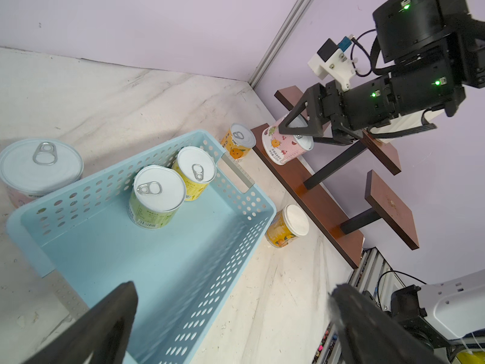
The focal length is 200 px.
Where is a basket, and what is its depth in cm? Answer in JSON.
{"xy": [83, 244], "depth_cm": 26.7}
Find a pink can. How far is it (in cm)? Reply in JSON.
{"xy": [285, 147], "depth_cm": 35.9}
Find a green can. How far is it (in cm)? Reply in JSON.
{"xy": [158, 195], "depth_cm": 29.5}
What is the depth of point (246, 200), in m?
0.410
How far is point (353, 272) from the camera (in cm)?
56.5
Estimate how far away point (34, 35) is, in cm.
36.2
